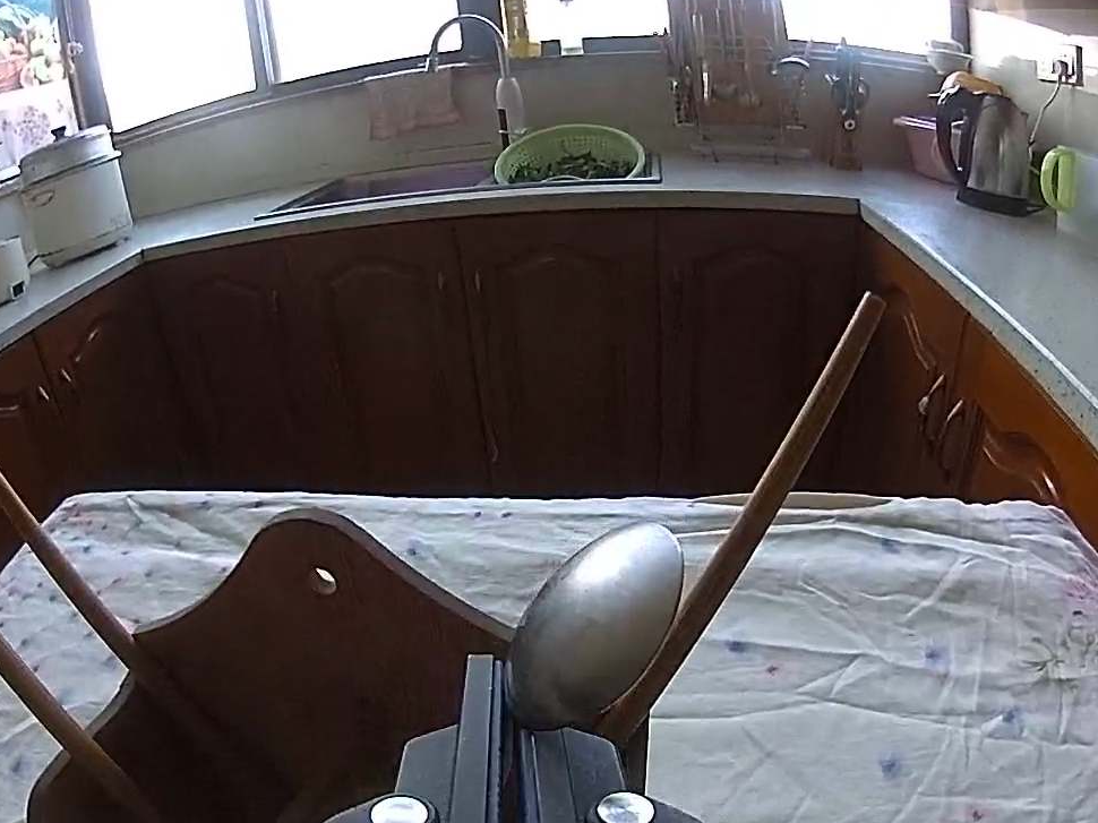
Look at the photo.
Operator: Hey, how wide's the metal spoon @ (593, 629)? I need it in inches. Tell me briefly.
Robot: roughly 0.8 in
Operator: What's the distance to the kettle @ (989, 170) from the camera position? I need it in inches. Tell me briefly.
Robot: That's 36.1 in.
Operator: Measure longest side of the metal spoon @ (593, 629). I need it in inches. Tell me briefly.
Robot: Maybe 1.4 in.
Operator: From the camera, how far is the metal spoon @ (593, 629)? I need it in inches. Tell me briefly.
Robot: 3.7 in.
